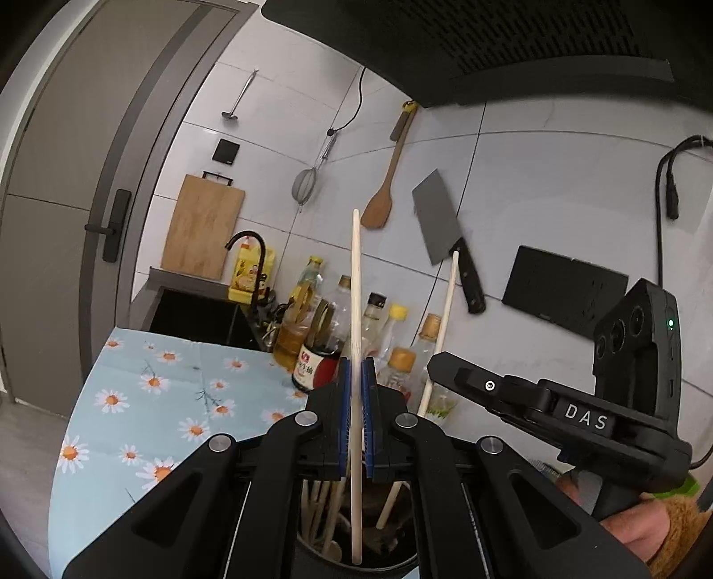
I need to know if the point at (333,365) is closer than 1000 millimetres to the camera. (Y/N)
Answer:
Y
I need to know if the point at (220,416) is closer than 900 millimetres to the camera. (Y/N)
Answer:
Y
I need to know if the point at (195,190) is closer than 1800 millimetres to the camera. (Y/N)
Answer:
Y
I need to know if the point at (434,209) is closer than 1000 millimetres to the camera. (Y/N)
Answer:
Y
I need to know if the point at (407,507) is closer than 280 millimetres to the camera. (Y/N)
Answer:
Y
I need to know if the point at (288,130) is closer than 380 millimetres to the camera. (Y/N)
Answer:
N
